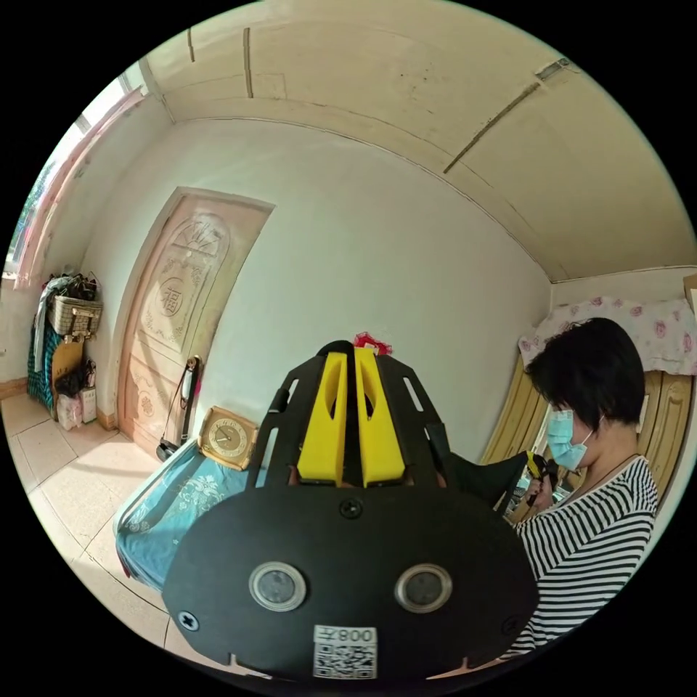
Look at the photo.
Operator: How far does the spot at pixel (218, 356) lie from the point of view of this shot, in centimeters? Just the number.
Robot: 130.3
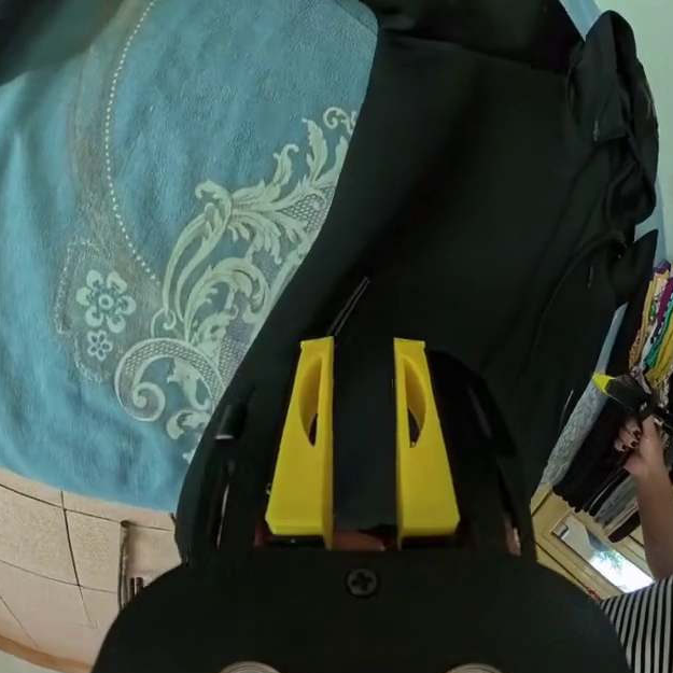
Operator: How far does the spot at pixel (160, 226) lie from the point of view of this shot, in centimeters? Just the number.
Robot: 16.4
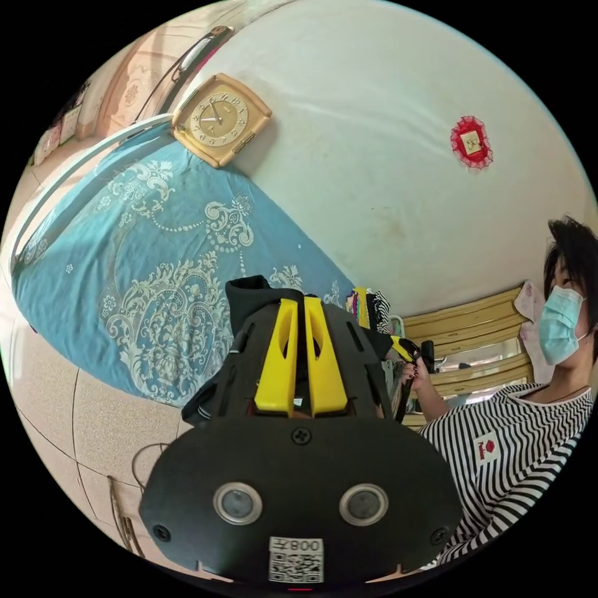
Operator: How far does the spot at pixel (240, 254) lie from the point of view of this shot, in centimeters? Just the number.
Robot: 65.4
